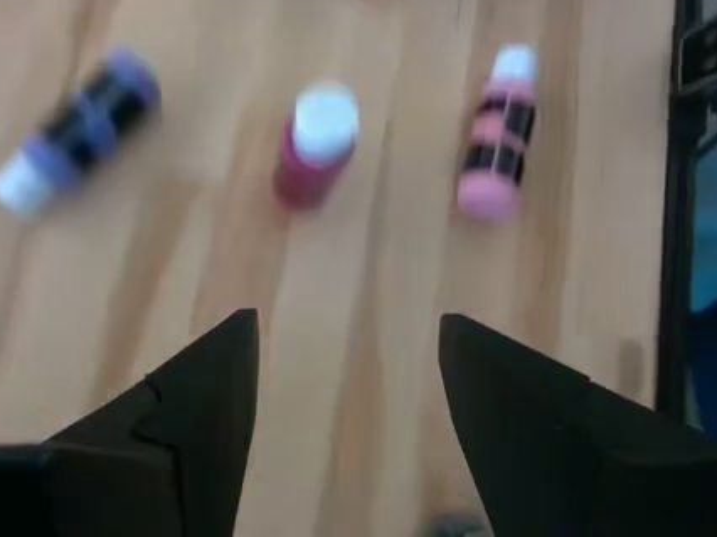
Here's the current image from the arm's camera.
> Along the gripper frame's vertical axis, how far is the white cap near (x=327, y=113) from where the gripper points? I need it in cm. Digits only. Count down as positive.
-2.7
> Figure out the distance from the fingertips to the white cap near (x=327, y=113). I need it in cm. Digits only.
13.7
